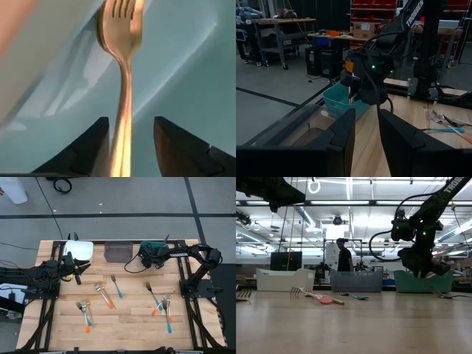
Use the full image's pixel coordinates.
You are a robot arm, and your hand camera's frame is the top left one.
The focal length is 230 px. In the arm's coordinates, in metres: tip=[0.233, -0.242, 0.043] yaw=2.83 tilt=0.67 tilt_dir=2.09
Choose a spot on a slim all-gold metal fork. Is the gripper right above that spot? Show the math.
Slim all-gold metal fork: at (125, 55)
Where the gripper would land: (122, 108)
Error right in the image ≈ 0.009 m
Error up in the image ≈ 0.022 m
Image right, in the arm's axes = (cos(yaw), sin(yaw)) = (cos(2.83), sin(2.83)) = (-0.952, 0.307)
Image up, in the arm's axes = (-sin(yaw), cos(yaw)) = (-0.307, -0.952)
Move = error right × image right + error up × image up = 0.009 × (-0.952, 0.307) + 0.022 × (-0.307, -0.952) = (-0.015, -0.018) m
Goal = tip + move = (0.233, -0.242) + (-0.015, -0.018) = (0.218, -0.260) m
Length of the move = √((-0.015)² + (-0.018)²) = 0.023 m
Lined up (within 0.02 m)? 0.023 ≥ 0.02, so no
